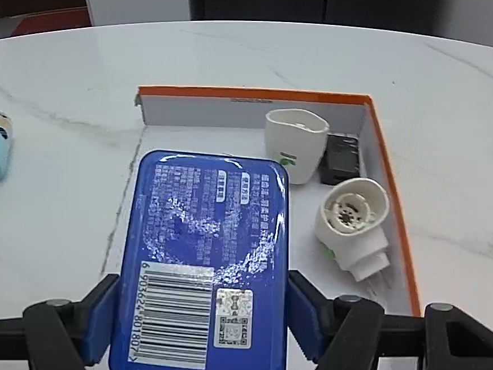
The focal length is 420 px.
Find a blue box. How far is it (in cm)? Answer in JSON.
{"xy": [206, 266], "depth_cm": 12.6}
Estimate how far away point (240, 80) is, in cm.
48.9
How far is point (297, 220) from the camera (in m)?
0.346
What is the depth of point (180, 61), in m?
0.525
